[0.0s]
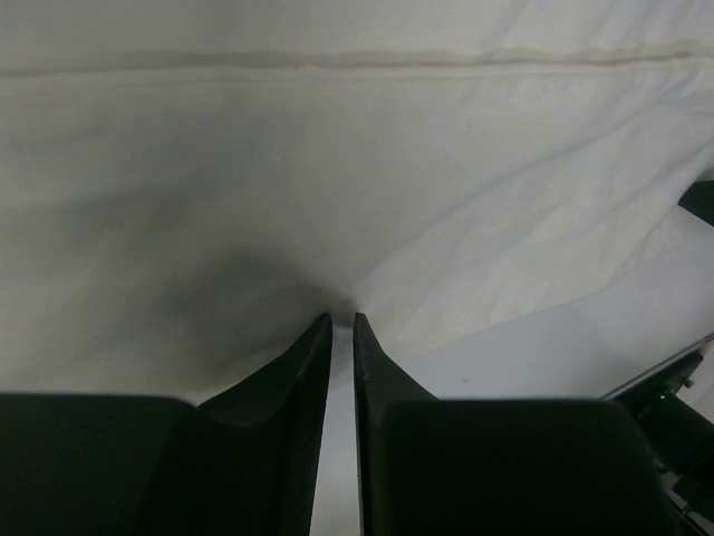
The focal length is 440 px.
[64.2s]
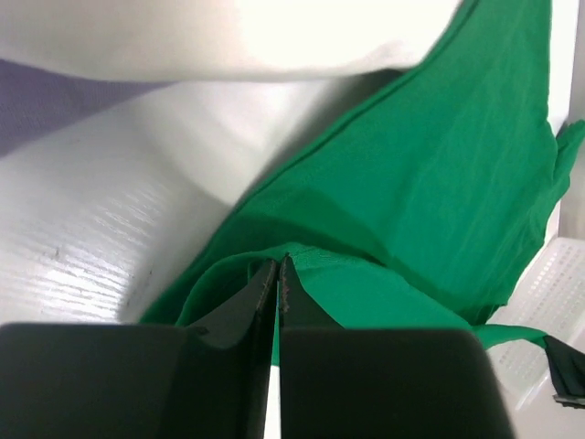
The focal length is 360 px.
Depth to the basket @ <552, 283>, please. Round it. 0.81 m.
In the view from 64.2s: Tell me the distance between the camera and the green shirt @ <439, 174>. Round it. 0.28 m.
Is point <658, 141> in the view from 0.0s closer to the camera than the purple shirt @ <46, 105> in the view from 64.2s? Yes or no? No.
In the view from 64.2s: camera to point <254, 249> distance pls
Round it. 0.19 m.
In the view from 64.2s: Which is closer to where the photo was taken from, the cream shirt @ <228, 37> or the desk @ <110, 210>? The cream shirt.
